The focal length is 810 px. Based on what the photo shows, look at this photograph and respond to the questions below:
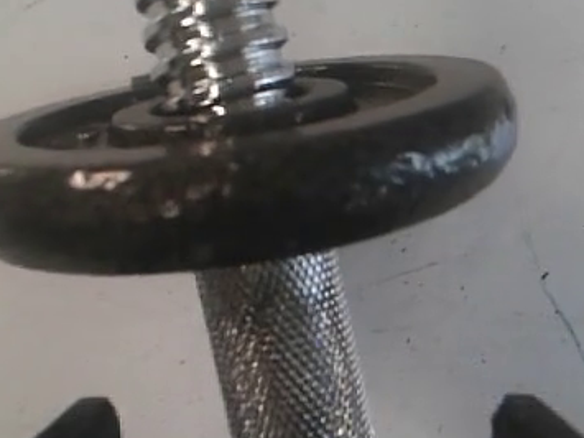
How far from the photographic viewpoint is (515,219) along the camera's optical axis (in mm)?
191

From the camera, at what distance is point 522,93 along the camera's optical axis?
190mm

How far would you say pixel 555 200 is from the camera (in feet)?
0.63

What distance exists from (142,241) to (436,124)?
0.130ft

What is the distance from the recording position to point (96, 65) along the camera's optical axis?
17.3cm

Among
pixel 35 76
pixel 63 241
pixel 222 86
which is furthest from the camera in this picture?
pixel 35 76

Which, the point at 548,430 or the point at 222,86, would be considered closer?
the point at 548,430

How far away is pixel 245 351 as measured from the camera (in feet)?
0.40

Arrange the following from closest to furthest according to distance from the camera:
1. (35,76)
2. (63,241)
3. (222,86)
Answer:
(63,241) < (222,86) < (35,76)

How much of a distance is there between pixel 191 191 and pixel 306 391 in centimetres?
4.6

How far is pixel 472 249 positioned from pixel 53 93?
0.329ft

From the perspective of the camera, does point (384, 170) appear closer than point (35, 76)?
Yes

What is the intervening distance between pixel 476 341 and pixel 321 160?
11.1 centimetres

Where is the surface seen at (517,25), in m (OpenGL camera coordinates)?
(0.052, 0.045, -0.190)

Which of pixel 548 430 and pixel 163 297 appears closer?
pixel 548 430

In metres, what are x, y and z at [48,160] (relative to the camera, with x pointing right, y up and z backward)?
(-0.030, 0.007, -0.100)

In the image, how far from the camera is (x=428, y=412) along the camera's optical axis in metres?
0.19

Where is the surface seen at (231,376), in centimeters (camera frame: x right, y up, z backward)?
(-0.9, -2.4, -12.5)

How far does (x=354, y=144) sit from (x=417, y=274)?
0.10 m

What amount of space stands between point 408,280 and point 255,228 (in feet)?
0.34

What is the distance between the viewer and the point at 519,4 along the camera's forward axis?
7.46 inches

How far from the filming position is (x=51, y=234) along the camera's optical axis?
96 mm

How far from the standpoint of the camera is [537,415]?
107 mm
